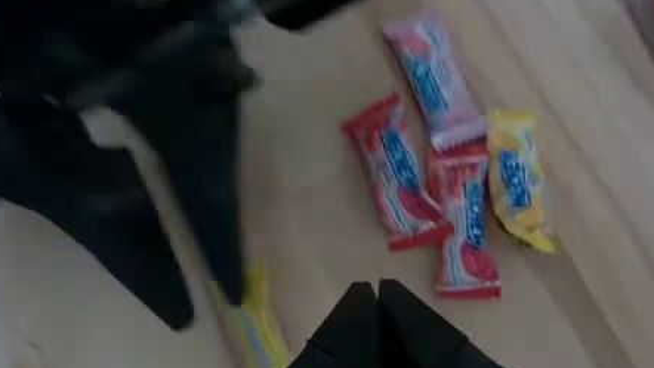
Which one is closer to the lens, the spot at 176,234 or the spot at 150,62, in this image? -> the spot at 150,62
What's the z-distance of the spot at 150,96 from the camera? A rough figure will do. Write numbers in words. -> five inches
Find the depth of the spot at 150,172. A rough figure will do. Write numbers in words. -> eight inches
